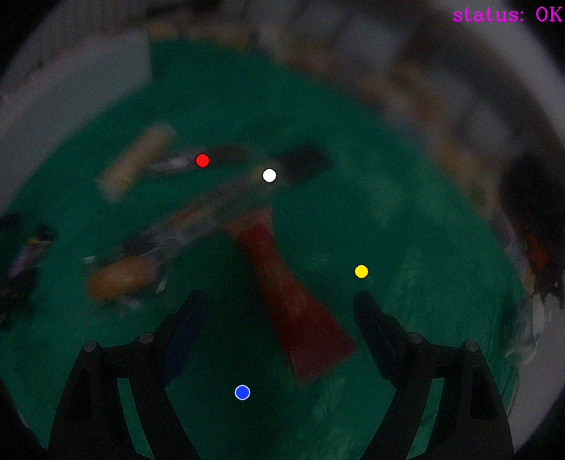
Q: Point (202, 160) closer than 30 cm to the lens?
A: yes
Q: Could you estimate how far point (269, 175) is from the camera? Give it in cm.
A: about 19.4 cm
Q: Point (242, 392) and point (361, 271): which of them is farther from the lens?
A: point (361, 271)
